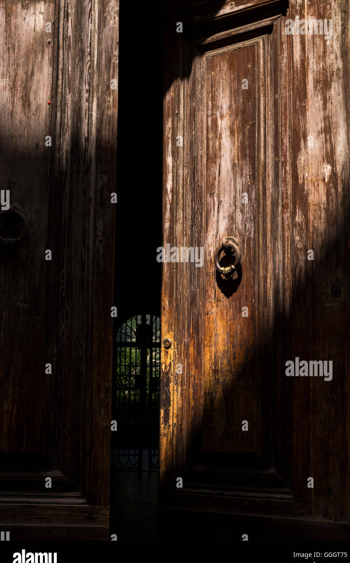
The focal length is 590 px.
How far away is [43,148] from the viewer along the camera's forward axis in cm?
244

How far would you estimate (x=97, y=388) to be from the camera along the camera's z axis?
227 cm

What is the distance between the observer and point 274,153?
2.51m

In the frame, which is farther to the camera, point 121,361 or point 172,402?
point 121,361

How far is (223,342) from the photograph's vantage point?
2.55m

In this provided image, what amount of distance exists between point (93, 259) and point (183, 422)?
2.71ft

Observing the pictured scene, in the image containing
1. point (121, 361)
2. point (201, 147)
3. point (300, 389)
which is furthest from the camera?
point (121, 361)

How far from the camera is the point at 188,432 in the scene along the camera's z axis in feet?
8.48

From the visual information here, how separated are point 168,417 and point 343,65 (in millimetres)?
1639

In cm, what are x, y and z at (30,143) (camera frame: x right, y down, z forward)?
(-59, -56, 244)

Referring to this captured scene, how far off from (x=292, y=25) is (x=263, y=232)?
0.88 meters

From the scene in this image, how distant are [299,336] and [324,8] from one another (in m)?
1.33

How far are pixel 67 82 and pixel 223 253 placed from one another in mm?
977

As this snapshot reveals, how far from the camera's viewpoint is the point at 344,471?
2.16 meters

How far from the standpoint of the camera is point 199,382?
102 inches

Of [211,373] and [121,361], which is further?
[121,361]

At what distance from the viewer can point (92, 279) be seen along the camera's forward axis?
7.67ft

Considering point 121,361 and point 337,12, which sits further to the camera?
point 121,361

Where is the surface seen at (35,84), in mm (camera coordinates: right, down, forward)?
(-583, -819, 2476)

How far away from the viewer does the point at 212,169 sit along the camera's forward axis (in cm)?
267

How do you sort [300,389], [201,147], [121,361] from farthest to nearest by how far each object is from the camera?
[121,361]
[201,147]
[300,389]

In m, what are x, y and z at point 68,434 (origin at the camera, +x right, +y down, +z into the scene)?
(-0.40, 0.58, 2.28)

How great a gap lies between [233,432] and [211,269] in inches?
27.6
